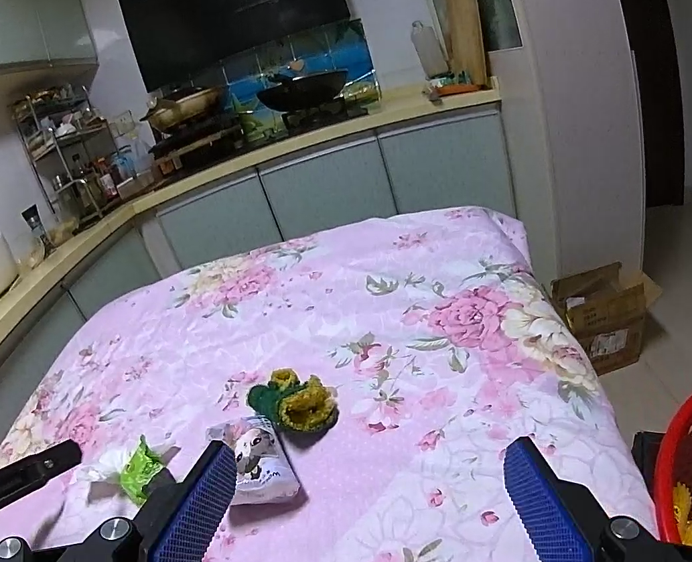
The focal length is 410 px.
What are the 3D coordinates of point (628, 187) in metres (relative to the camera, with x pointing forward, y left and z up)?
(0.931, -0.771, 0.291)

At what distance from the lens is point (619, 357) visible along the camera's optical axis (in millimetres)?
993

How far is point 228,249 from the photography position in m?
1.28

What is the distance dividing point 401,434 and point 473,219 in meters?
0.34

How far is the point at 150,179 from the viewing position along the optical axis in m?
1.50

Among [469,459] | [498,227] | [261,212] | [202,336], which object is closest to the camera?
[469,459]

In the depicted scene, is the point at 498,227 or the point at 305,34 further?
the point at 305,34

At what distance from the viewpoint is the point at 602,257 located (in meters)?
1.04

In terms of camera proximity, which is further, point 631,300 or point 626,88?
point 631,300

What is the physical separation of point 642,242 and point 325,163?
0.98 metres

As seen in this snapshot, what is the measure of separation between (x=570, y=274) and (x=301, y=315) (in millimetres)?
947

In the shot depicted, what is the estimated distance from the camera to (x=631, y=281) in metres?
0.99

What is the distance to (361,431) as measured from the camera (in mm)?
254

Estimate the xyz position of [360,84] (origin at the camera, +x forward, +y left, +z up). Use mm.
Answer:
(1570, -47, 816)

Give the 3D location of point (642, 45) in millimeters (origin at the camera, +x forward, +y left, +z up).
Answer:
(1431, -1441, 1281)

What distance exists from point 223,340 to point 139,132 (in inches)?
61.82

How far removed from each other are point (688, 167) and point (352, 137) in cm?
200.9

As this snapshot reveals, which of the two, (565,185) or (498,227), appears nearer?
(498,227)

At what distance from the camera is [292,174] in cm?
118.9

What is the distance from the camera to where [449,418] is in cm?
23.8

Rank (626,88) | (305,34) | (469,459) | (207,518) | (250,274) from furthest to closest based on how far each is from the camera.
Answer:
(305,34)
(626,88)
(250,274)
(469,459)
(207,518)

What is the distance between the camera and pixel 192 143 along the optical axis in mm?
1263

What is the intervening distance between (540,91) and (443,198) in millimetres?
477
